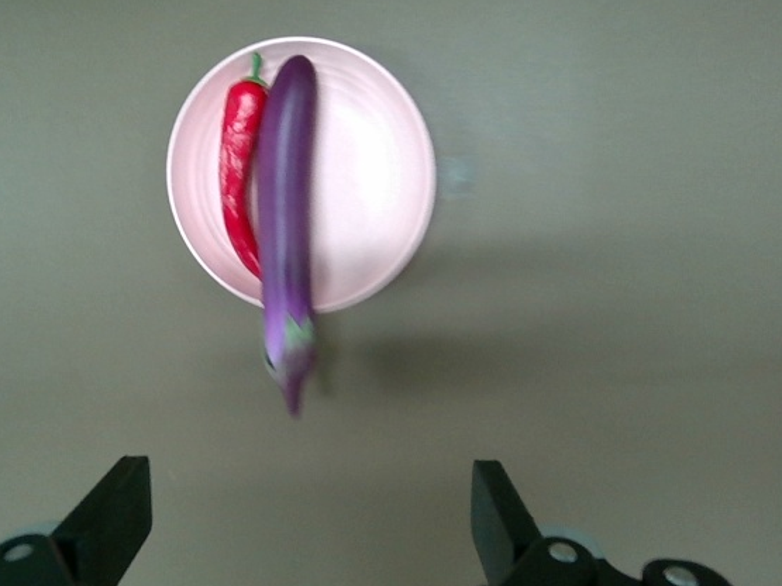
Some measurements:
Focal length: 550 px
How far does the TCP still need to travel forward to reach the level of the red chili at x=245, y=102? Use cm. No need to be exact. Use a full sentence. Only counting the approach direction, the red chili at x=245, y=102 is forward of the fingertip plane by 24 centimetres.
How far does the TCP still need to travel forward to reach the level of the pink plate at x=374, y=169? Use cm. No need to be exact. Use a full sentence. Only counting the approach direction, the pink plate at x=374, y=169 is forward of the fingertip plane by 25 centimetres.
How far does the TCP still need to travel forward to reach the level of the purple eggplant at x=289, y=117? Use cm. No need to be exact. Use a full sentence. Only counting the approach direction, the purple eggplant at x=289, y=117 is forward of the fingertip plane by 22 centimetres.
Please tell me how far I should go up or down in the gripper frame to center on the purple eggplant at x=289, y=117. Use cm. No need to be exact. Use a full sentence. In the wrist view, the vertical jog that puts the tool tip in line with the purple eggplant at x=289, y=117 is 14 centimetres up.
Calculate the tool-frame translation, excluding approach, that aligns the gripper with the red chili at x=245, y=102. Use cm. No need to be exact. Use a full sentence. Pointing the fingers straight at the red chili at x=245, y=102 calls for a shift of 6 centimetres left and 16 centimetres up.
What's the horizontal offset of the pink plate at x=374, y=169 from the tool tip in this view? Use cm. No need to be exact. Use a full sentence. In the left-right direction, the pink plate at x=374, y=169 is displaced from the claw by 3 centimetres right.
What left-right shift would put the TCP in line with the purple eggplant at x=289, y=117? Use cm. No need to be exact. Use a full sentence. Laterally, the purple eggplant at x=289, y=117 lies away from the gripper tips by 3 centimetres left.
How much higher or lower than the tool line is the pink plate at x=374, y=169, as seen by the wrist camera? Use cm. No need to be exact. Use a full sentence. Relative to where the jaws point in the wrist view, the pink plate at x=374, y=169 is 11 centimetres up.
